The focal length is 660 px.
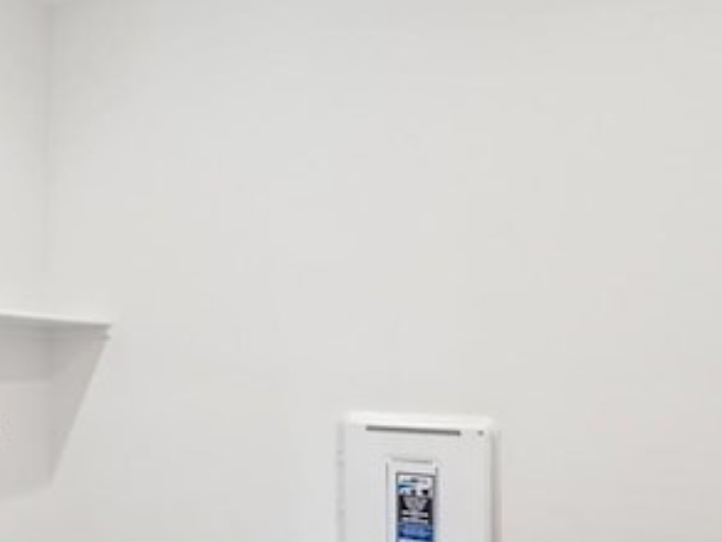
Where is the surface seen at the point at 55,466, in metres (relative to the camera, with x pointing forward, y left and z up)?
(2.14, 1.09, -0.70)

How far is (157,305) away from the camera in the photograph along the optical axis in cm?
210

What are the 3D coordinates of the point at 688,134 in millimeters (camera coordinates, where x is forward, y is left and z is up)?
(1804, -726, 299)

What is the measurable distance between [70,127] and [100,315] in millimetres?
695

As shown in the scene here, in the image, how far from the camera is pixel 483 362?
1.85 metres

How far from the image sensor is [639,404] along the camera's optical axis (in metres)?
1.75

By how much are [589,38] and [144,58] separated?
4.38ft

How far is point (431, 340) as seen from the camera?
1.89 metres

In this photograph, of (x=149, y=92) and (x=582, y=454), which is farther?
(x=149, y=92)

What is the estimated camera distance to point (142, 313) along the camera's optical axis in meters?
2.11

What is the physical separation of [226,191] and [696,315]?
129cm

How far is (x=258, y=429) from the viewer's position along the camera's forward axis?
1.97 metres

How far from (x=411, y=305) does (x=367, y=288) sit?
135mm

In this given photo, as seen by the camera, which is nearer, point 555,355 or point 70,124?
point 555,355

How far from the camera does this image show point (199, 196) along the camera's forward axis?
2119mm

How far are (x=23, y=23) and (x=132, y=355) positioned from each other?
124 cm

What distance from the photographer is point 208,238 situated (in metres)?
2.09

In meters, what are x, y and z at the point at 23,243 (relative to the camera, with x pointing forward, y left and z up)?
(2.14, 1.18, 0.10)

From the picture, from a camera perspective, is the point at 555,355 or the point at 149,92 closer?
the point at 555,355

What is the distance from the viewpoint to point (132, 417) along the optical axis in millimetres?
2075

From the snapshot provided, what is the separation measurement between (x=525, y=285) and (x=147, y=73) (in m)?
1.40
